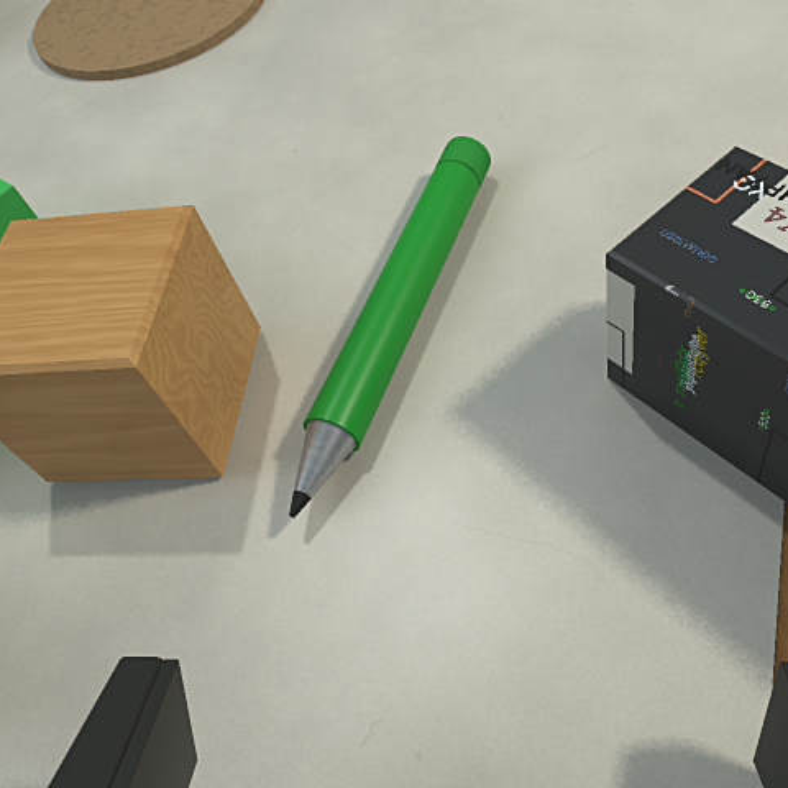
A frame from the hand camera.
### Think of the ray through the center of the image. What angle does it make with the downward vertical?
around 38 degrees

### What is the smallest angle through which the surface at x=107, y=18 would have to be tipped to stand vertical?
around 90 degrees

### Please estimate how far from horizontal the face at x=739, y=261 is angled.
around 0 degrees

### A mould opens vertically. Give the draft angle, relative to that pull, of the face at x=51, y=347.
around 90 degrees

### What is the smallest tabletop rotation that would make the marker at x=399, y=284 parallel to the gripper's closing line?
around 71 degrees

